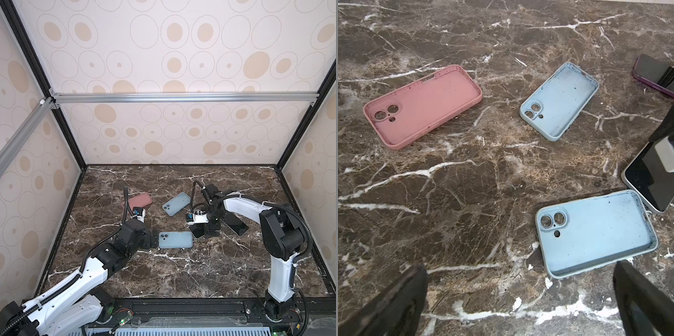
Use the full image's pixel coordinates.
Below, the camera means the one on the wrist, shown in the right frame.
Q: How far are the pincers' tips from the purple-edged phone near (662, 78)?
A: 43.2 cm
